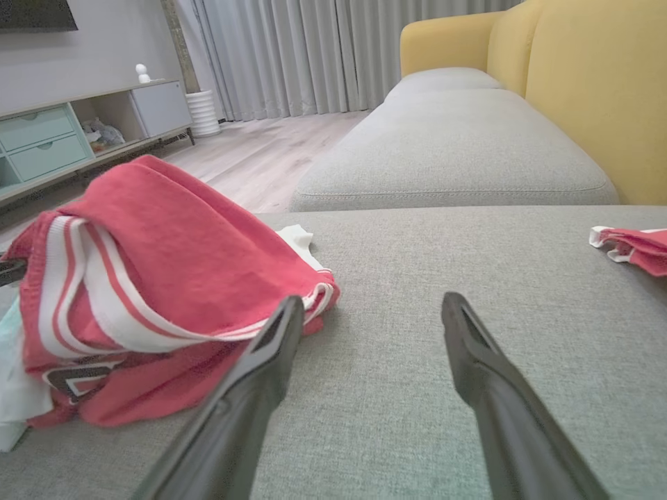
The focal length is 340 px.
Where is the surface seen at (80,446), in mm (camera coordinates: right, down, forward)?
(-132, 102, 179)

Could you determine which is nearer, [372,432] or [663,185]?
[372,432]

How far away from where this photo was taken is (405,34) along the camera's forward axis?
252.7 centimetres

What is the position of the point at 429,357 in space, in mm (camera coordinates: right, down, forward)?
(54, 61, 184)

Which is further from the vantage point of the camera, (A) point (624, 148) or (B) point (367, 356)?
(A) point (624, 148)

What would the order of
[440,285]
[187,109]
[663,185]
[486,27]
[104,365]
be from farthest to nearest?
[187,109] → [486,27] → [663,185] → [440,285] → [104,365]

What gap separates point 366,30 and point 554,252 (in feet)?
11.74

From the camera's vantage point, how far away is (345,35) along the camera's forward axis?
329.2cm

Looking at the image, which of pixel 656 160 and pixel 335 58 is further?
pixel 335 58

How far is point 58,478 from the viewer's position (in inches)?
6.56

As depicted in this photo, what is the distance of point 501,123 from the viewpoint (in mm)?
746

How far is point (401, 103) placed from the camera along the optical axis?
1.13m

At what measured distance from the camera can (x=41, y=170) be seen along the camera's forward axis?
1.92 metres

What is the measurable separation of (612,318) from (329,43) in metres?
3.74

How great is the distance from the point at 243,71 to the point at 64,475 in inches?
160.84

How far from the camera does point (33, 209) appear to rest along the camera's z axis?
2023 millimetres

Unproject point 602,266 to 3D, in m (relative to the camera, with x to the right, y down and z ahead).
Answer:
(0.198, 0.011, 0.233)

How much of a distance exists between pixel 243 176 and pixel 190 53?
204.1 centimetres

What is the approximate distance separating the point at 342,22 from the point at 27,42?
7.641ft

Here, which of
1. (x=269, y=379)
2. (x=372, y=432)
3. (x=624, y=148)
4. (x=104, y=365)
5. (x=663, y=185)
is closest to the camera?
(x=269, y=379)

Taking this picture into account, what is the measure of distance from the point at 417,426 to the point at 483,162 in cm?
50.8

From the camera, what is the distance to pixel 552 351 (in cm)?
17.4

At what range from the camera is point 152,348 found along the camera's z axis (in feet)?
0.55
